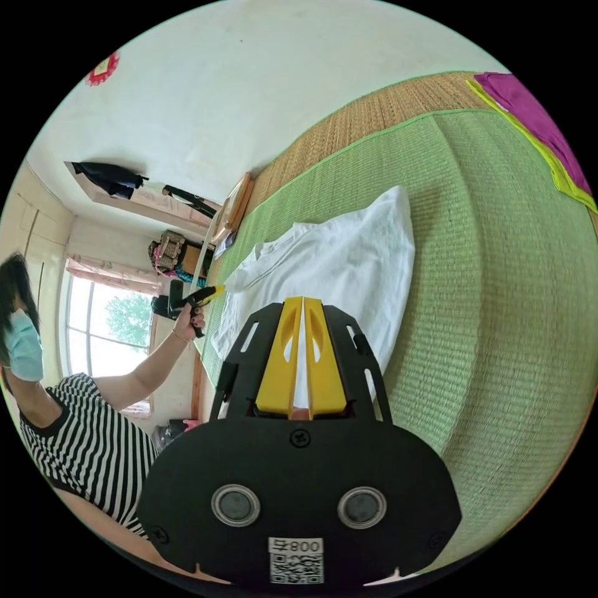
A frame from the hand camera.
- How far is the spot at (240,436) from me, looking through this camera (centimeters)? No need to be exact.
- 4 cm
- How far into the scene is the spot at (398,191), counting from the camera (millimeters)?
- 175 mm
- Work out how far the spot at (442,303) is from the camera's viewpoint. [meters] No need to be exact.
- 0.15 m
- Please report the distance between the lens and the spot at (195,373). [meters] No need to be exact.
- 2.94 m
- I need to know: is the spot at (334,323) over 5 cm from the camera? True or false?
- True
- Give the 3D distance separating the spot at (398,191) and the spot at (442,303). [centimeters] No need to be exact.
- 15 cm
